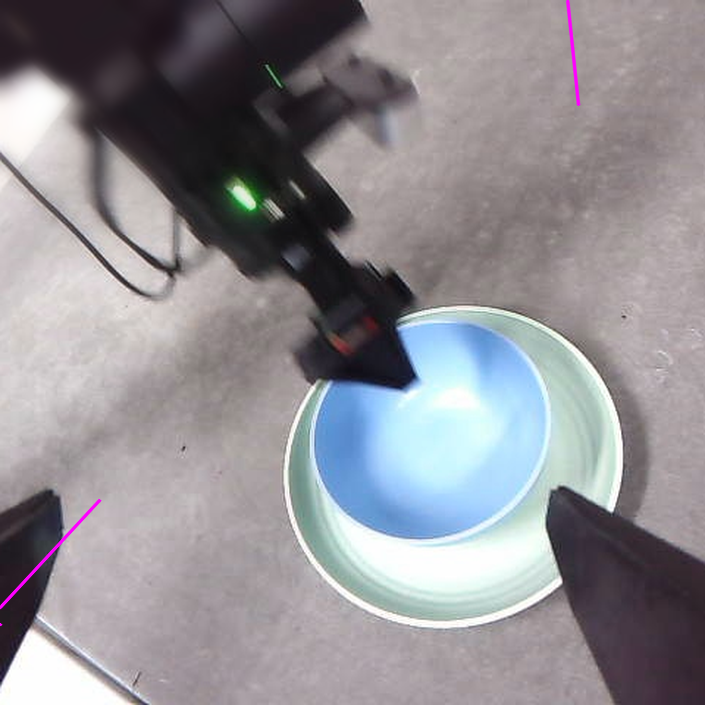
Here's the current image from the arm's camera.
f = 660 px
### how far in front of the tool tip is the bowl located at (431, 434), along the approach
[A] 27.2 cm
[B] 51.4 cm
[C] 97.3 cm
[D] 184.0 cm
[A]

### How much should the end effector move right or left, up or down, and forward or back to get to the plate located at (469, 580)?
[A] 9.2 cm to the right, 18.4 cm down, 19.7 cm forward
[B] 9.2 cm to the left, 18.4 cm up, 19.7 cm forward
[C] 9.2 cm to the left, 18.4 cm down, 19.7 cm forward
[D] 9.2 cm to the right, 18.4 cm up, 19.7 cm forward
[A]

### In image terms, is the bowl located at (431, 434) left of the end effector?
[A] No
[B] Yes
[A]

